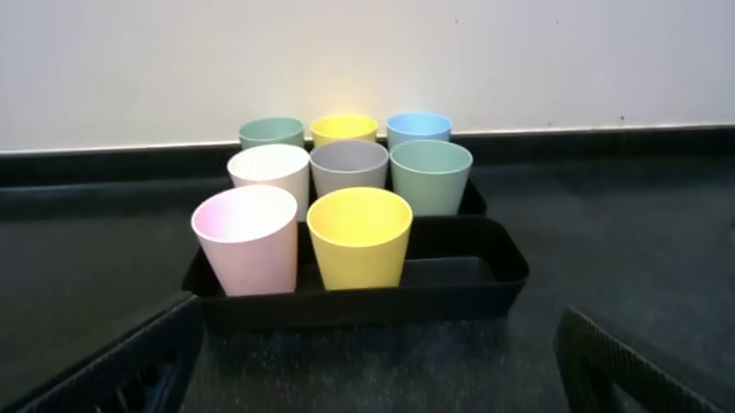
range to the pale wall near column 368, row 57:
43.3 cm
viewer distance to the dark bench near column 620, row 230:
38.5 cm
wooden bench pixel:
Can't see any wooden bench
